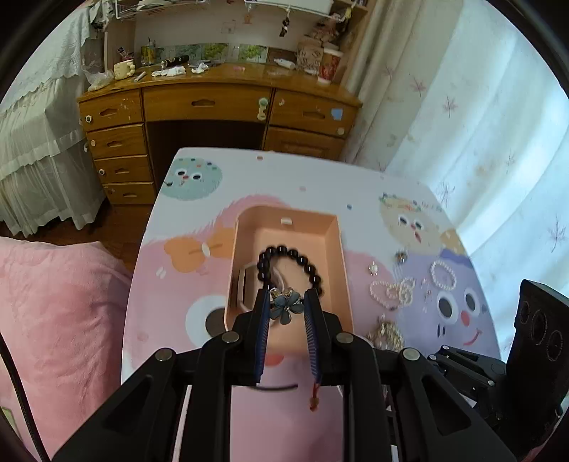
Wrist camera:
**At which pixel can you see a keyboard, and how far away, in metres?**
I can't answer that: there isn't a keyboard in the photo.

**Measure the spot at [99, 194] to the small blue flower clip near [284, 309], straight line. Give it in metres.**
1.326 m

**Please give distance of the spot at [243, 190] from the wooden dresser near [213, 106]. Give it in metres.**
0.538 m

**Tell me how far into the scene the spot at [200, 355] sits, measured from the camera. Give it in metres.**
0.064 m

